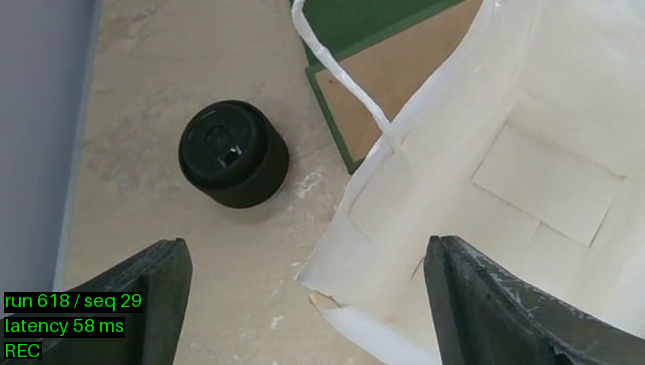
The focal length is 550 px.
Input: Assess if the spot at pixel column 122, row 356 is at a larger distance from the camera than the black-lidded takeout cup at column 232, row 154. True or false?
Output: False.
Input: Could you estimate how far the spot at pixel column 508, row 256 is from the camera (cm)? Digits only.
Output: 45.4
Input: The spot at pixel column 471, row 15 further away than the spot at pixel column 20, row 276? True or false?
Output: False.
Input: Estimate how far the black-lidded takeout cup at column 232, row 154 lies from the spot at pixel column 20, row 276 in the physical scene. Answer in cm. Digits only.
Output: 25.1
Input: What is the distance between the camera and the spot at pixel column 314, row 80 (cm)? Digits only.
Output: 50.7
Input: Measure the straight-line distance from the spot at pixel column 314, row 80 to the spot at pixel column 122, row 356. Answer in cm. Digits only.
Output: 42.3
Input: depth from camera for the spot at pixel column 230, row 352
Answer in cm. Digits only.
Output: 48.3
